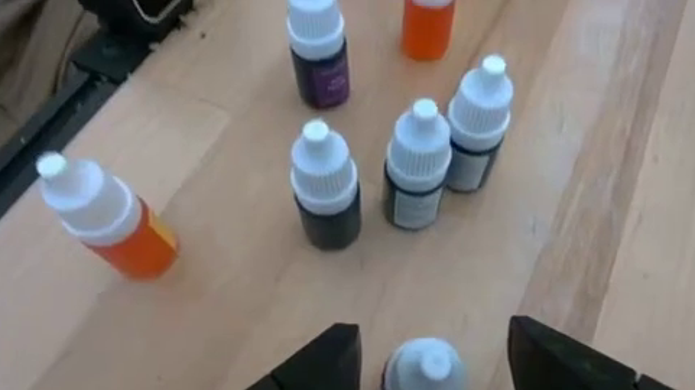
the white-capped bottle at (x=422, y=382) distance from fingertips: 17 millimeters
